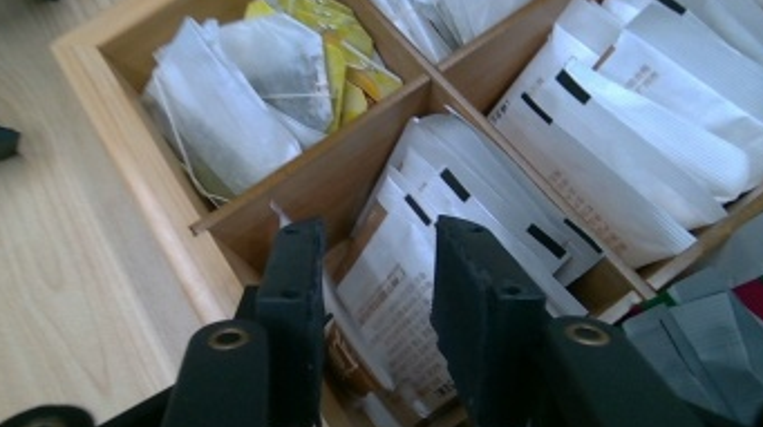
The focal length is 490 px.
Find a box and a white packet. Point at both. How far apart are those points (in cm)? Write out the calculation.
Box: pixel (213, 238), depth: about 11.5 cm
White packet: pixel (634, 226), depth: about 10.4 cm
Gap in the image plane: about 9.3 cm
Depth gap = 11.5 - 10.4 = 1.1 cm
Total distance = sqrt(gap in the image plane^2 + depth gap^2) = sqrt(9.3^2 + 1.1^2) = 9.4 cm
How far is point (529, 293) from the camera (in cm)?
6.9
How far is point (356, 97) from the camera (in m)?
0.139
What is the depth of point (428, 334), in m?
0.127
